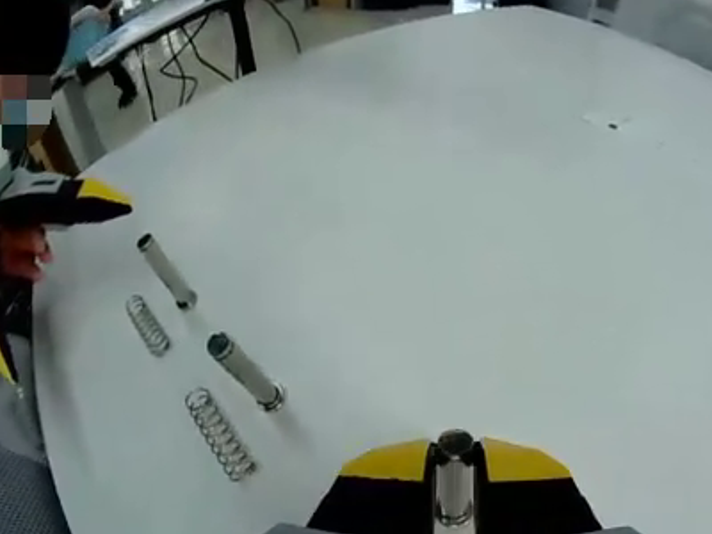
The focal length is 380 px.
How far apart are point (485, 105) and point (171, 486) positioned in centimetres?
43.0

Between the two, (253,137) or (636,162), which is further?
(253,137)

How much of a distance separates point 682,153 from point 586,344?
303 mm

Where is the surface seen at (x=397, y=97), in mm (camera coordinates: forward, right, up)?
(402, 40, 195)

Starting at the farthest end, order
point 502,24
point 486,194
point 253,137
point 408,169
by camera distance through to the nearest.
point 502,24, point 253,137, point 408,169, point 486,194

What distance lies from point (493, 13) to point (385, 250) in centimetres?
81.8

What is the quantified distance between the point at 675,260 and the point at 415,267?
0.188 metres

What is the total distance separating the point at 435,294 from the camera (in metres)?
0.213

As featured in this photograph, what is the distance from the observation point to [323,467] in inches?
6.25

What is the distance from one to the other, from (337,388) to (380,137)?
0.794 ft

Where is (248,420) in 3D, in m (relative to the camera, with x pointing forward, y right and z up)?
(0.181, -0.059, -0.078)

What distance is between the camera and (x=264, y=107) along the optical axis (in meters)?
0.438

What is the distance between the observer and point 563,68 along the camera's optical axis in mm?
445

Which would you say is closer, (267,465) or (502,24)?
(267,465)

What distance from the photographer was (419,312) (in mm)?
207

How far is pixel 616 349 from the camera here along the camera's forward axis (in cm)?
16.6

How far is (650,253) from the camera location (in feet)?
0.670

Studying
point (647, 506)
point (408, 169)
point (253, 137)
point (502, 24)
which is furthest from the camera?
point (502, 24)

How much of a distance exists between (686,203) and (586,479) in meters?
0.262

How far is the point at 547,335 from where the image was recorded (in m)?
0.181

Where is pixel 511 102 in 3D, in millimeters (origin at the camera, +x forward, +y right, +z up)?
(371, 167, 190)

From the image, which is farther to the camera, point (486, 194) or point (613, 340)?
point (486, 194)

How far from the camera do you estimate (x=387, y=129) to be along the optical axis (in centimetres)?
35.1
